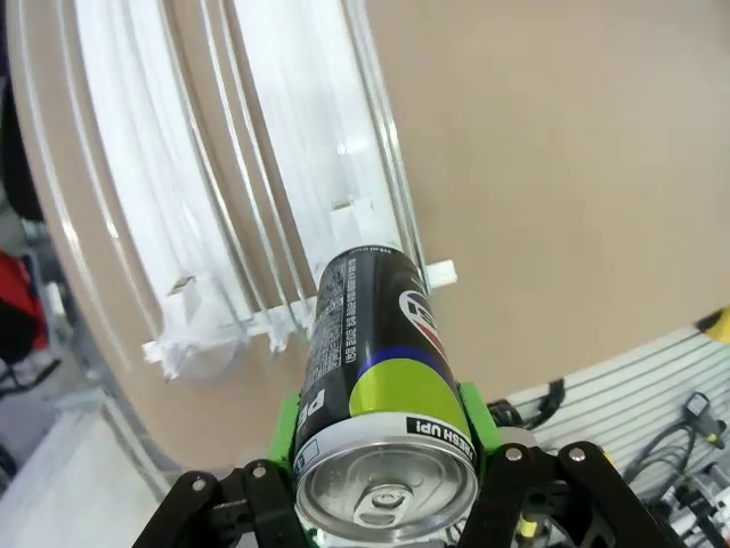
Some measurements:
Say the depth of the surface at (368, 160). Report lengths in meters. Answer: 0.262 meters
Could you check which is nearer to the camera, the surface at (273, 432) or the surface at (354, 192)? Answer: the surface at (354, 192)
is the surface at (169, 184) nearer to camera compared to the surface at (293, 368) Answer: yes
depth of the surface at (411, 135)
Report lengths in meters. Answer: 0.263 meters
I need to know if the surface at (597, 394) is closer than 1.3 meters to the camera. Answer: yes
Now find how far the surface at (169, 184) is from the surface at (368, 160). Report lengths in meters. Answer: 0.137 meters
